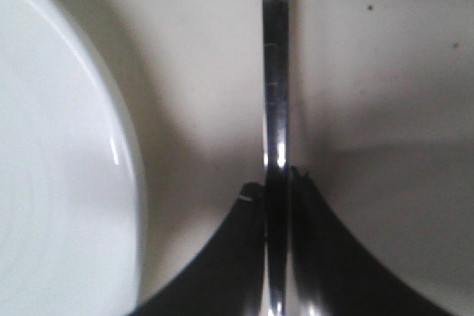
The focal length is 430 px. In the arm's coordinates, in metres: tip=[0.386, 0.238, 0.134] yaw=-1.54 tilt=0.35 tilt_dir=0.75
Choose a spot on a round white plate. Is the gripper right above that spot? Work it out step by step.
Round white plate: at (70, 205)
Where the gripper would land: (291, 201)
Offset right in the picture ≈ -0.070 m
Offset up in the picture ≈ -0.002 m
Picture right, in the arm's axes = (cos(yaw), sin(yaw)) = (cos(-1.54), sin(-1.54)) = (0.031, -1.000)
Picture up, in the arm's axes = (-sin(yaw), cos(yaw)) = (1.000, 0.031)
Move = offset right × picture right + offset up × picture up = -0.070 × (0.031, -1.000) + (-0.002) × (1.000, 0.031) = (-0.004, 0.070) m
Target = tip + move = (0.386, 0.238) + (-0.004, 0.070) = (0.382, 0.308) m
Length of the move = √((-0.004)² + 0.070²) = 0.070 m
Lined up (within 0.02 m)? 0.070 ≥ 0.02, so no
